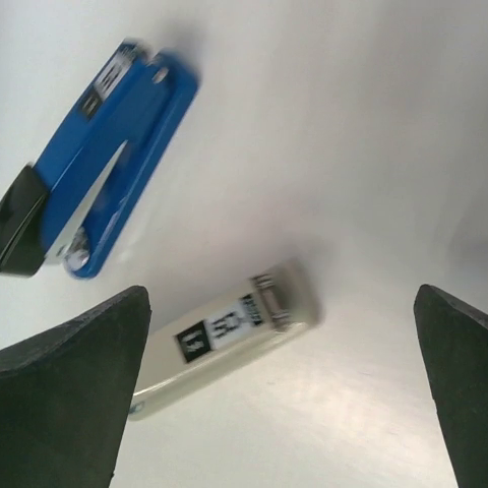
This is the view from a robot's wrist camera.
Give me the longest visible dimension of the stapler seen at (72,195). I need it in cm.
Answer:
Roughly 14.0 cm.
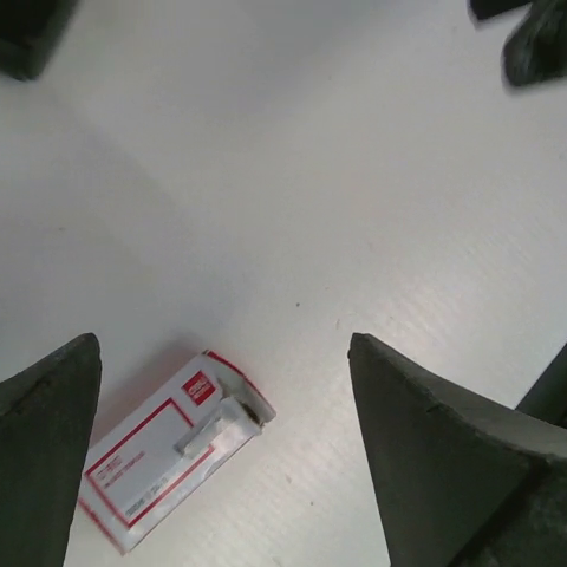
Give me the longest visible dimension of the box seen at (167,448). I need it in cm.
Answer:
Roughly 7.7 cm.
